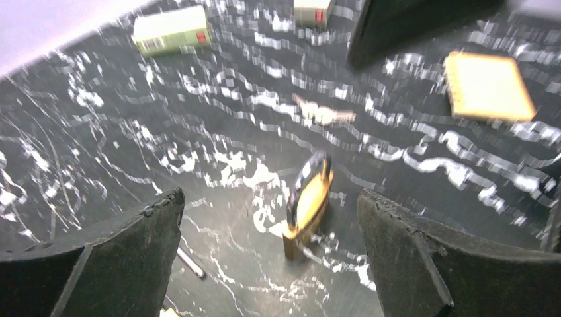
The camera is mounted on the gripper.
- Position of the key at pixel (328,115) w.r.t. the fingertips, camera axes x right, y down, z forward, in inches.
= (2.6, -2.9, 7.7)
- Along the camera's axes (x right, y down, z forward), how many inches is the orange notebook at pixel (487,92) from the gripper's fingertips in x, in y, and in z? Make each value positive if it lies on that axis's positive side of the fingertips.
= (10.0, -3.9, 7.3)
